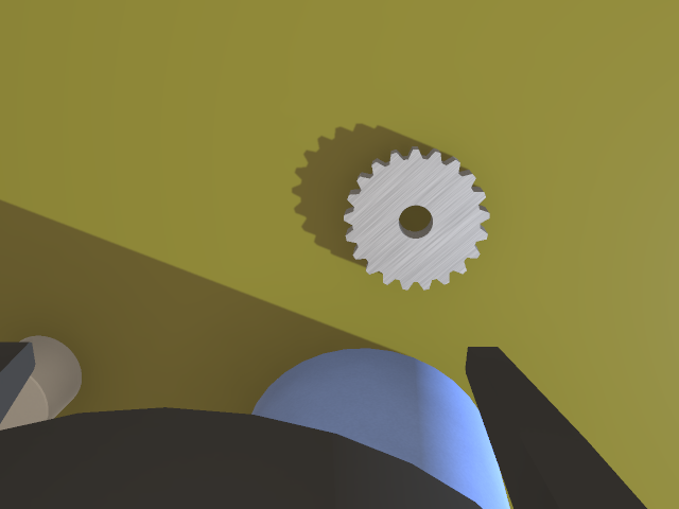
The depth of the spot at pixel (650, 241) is 19.4cm.
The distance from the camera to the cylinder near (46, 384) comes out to 20.0cm.
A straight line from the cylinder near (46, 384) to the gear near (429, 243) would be 12.6cm long.
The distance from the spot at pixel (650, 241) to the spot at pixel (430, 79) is 8.1cm.
